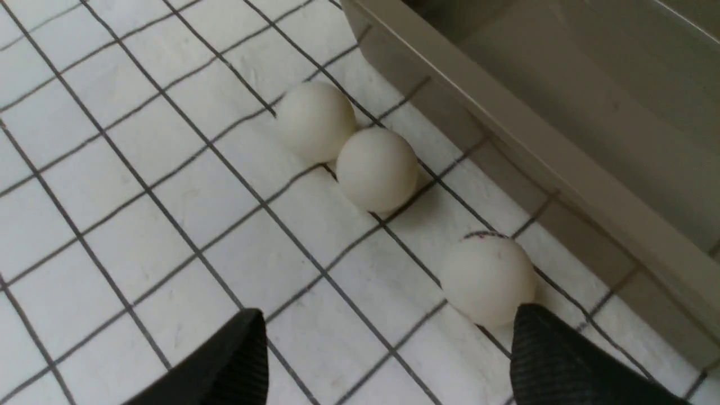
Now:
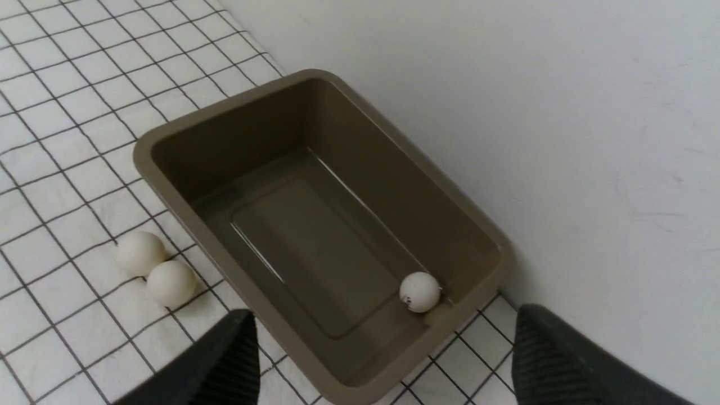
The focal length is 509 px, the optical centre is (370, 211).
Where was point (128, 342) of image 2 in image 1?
[321, 277]
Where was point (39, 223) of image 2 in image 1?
[155, 90]
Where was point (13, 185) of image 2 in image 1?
[112, 38]
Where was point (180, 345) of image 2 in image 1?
[410, 280]
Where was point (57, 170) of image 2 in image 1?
[170, 11]
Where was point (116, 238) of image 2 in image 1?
[272, 106]
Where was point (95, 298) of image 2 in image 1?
[257, 204]
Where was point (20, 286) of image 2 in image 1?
[141, 190]
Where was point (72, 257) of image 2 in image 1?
[211, 140]
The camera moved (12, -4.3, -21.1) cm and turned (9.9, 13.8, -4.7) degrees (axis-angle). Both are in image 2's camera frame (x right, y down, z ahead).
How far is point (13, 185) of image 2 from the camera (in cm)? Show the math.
Same point in image 1: (112, 38)
Lens distortion: small
Corrected for the turn = (112, 38) rotated by (-9.9, -13.8, 4.7) degrees = (-34, 84)
Parallax in y = 84 - 185 = -101 px
Pixels from centre = 84 - 211 = -127 px
Depth = (focal length * move down - pixels from centre * move ahead) / parallax = (509 * (-4.3) - (-127) * (-21.1)) / (-101) = (-2188.7 - 2679.7) / (-101) = -4868.4 / (-101) = 48.2 cm
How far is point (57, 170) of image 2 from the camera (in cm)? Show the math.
Same point in image 1: (170, 11)
Lens distortion: small
Corrected for the turn = (170, 11) rotated by (-9.9, -13.8, 4.7) degrees = (44, 67)
Parallax in y = 67 - 170 = -103 px
Pixels from centre = 67 - 211 = -144 px
Depth = (focal length * move down - pixels from centre * move ahead) / parallax = (509 * (-4.3) - (-144) * (-21.1)) / (-103) = (-2188.7 - 3038.4) / (-103) = -5227.1 / (-103) = 50.7 cm
